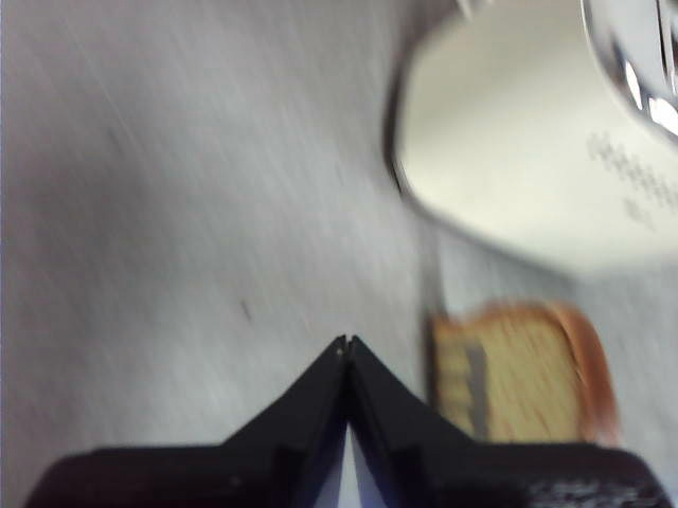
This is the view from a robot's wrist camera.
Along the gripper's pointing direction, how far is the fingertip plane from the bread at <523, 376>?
117mm.
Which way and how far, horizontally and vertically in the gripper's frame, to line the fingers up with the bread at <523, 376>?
Right by 95mm; down by 82mm.
